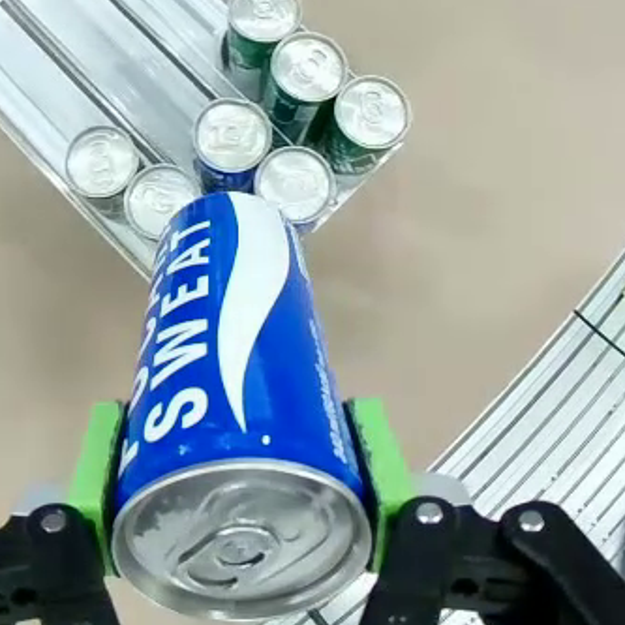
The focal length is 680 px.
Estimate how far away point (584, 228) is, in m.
0.583
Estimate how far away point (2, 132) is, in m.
0.582
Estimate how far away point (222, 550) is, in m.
0.115
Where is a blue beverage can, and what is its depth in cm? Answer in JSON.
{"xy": [241, 526], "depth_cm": 11.3}
